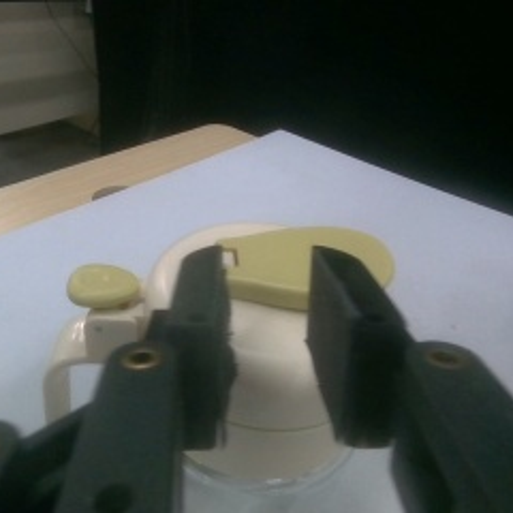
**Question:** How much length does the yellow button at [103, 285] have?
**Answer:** 2.1 cm

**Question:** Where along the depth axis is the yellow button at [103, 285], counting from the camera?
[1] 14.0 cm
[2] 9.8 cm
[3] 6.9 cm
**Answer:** 1

